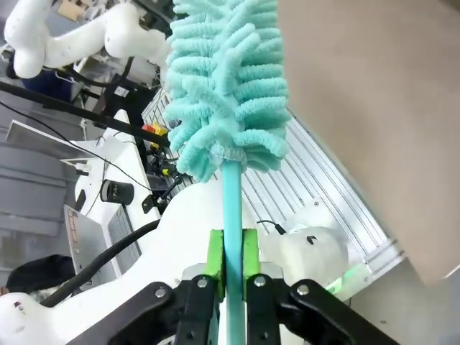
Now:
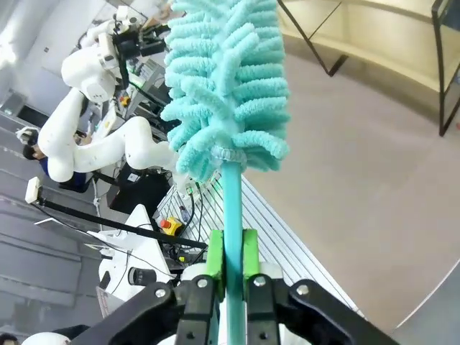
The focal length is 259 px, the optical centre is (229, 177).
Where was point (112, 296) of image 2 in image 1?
[85, 218]
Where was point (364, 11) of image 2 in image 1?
out of view
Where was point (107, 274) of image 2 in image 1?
[82, 193]
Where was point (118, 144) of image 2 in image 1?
[98, 32]
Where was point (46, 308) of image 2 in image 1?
[32, 240]
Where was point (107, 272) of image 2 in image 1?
[82, 190]
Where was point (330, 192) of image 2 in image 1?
[367, 84]
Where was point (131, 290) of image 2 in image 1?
[105, 209]
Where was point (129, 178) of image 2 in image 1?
[115, 92]
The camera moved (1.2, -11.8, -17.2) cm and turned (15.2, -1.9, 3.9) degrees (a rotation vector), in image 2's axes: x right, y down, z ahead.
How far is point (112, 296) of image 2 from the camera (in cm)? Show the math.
Match in image 1: (85, 218)
Lens distortion: too large to triangulate
Depth ≈ 100.4 cm
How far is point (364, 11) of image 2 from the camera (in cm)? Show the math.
Match in image 1: out of view, so can't triangulate
Depth ≈ 52.4 cm
